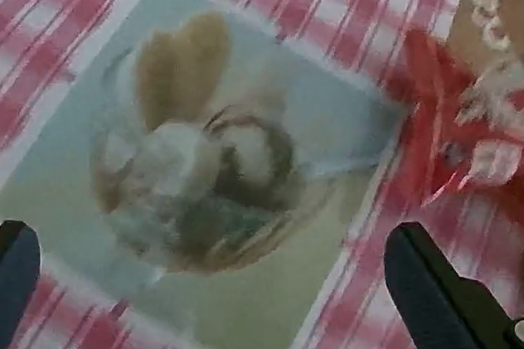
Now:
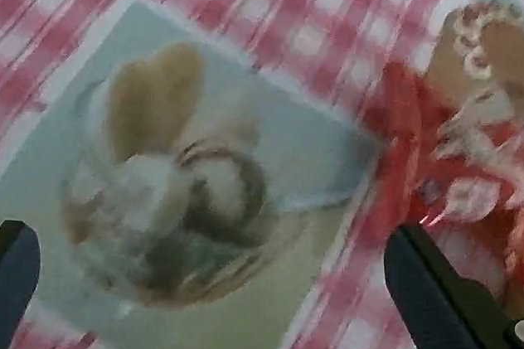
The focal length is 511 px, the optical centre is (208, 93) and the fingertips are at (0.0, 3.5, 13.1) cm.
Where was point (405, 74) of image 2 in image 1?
[426, 42]
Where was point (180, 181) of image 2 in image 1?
[209, 148]
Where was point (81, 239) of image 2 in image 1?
[113, 207]
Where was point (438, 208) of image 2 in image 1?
[463, 171]
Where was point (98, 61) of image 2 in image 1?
[125, 32]
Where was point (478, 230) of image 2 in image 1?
[501, 196]
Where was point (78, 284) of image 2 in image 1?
[109, 252]
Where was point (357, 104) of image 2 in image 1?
[380, 72]
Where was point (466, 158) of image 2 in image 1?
[489, 121]
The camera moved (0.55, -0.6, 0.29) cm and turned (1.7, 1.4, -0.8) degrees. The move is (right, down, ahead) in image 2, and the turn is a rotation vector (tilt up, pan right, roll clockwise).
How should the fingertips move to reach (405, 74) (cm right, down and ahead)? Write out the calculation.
Match in image 1: (426, 42)
Lens distortion: too large to triangulate
Estimated depth ≈ 18.2 cm
Right of the camera ≈ 7.4 cm
Down from the camera ≈ -0.7 cm
Offset = (right, down, depth) - fingertips = (7.4, -0.7, 18.2) - (0.0, 3.5, 13.1) = (7.4, -4.2, 5.1) cm
Between the fingers? no
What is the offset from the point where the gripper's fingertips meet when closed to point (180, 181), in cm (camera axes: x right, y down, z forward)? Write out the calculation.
Match in image 1: (209, 148)
Lens distortion: small
Without the rotation = (209, 148) rotated by (-1.7, -1.4, 0.8) degrees = (196, 163)
Disparity in y = 163 - 181 = -18 px
Pixels from centre = 163 - 93 = 70 px
Depth = (focal length · move down - pixels from centre · move ahead) / disparity = (511 · (-0.6) - 70 · 0.29) / (-18) = (-306.6 - 20.3) / (-18) = -326.9 / (-18) = 18.2 cm
Right of the camera = (x - centre x) · depth / focal length = (180 - 208) · 18.2 / 511 = -1.0 cm
Down from the camera = (y - centre y) · depth / focal length = (181 - 93) · 18.2 / 511 = 3.1 cm
Offset = (right, down, depth) - fingertips = (-1.0, 3.1, 18.2) - (0.0, 3.5, 13.1) = (-1.0, -0.4, 5.1) cm
Between the fingers? no
